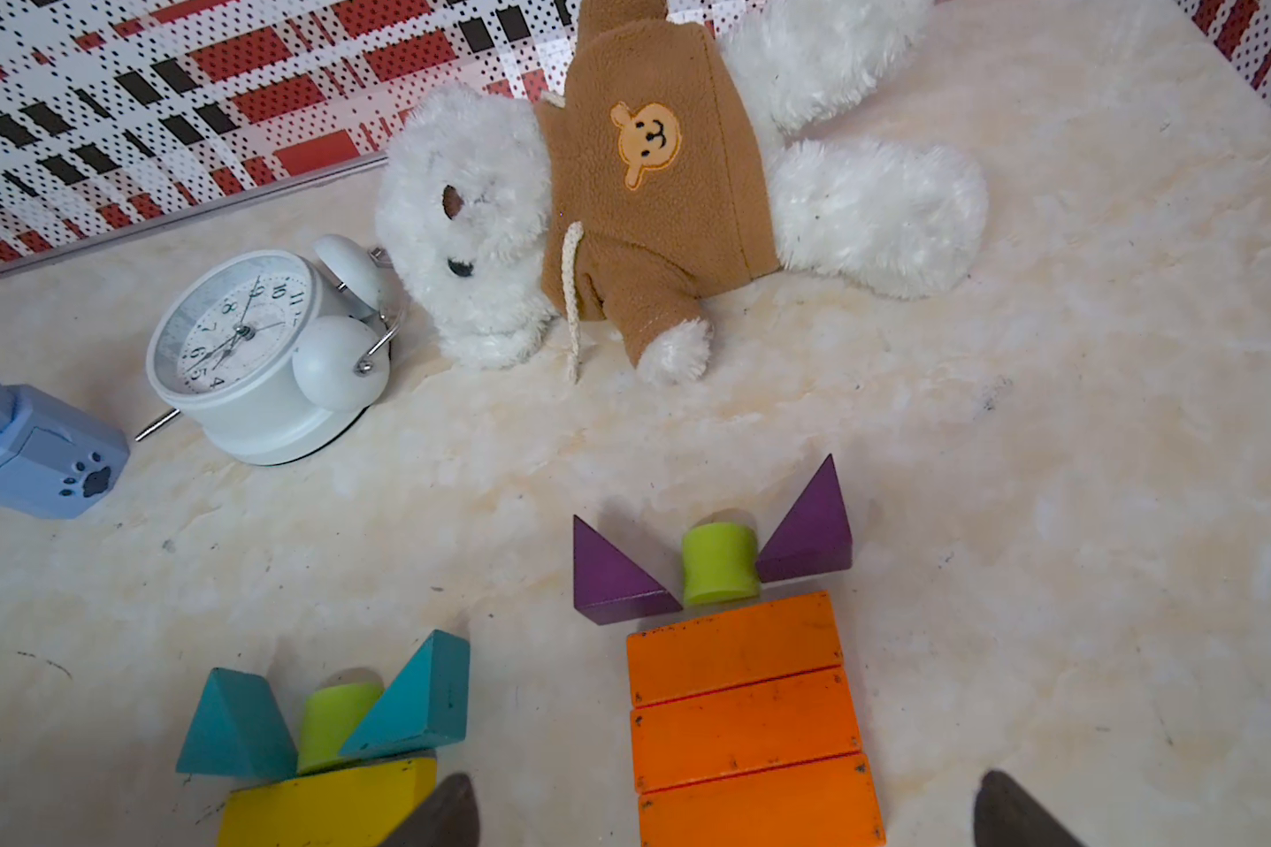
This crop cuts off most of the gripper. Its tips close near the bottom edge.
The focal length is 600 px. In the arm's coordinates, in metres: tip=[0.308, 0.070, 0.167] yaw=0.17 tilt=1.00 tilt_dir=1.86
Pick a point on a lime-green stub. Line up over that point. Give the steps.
Lime-green stub: at (331, 721)
Going straight down, the gripper lands at: (783, 835)
Gap right in the picture: about -0.200 m
Gap up in the picture: about 0.039 m
Picture right, in the arm's axes = (cos(yaw), sin(yaw)) = (cos(0.17), sin(0.17)) = (0.986, 0.169)
Picture up, in the arm's axes = (-sin(yaw), cos(yaw)) = (-0.169, 0.986)
Move = gap right * picture right + gap up * picture up = -0.200 * (0.986, 0.169) + 0.039 * (-0.169, 0.986) = (-0.204, 0.005) m
Goal = tip + move = (0.308, 0.070) + (-0.204, 0.005) = (0.104, 0.075) m
Distance to move = sqrt((-0.204)^2 + 0.005^2) = 0.204 m
Lined up to begin with (within 0.02 m)? 0.204 >= 0.02, so no
